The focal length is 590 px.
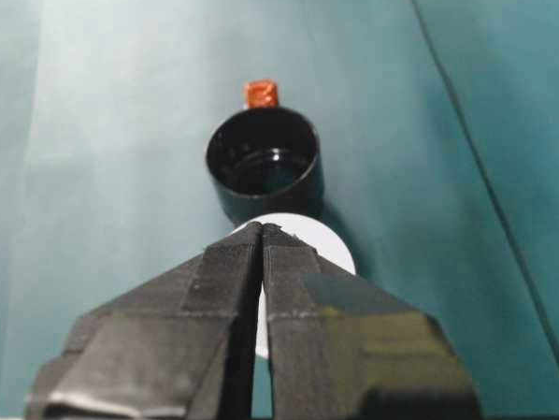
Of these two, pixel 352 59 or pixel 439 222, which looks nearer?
pixel 439 222

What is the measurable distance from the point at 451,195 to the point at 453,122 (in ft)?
0.221

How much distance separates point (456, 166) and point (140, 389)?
1.269ft

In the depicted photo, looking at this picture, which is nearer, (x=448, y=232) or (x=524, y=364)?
(x=524, y=364)

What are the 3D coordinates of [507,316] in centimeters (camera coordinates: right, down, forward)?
(13.6, 6.4, 34.4)

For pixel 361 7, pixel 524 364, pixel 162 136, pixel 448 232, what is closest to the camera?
pixel 524 364

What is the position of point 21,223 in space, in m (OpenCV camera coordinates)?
(-0.193, 0.010, 0.438)

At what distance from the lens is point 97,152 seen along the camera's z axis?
0.468 metres

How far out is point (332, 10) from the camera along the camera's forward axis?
20.86 inches

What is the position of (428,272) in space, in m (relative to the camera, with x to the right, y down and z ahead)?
(0.094, 0.040, 0.368)

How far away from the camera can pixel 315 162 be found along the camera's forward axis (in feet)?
1.174

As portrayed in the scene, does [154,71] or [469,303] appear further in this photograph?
[154,71]

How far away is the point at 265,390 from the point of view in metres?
0.335

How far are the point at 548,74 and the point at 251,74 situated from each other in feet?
0.773

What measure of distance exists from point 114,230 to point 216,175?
0.099m

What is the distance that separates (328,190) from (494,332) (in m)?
0.148

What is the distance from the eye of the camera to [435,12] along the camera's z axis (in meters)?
0.510

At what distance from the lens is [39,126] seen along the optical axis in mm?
495

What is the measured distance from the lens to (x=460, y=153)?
16.50 inches

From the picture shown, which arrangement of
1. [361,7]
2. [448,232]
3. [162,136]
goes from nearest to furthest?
[448,232] → [162,136] → [361,7]

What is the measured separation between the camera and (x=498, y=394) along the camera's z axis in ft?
1.044

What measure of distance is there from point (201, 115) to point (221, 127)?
0.346ft

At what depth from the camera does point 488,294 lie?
0.354m
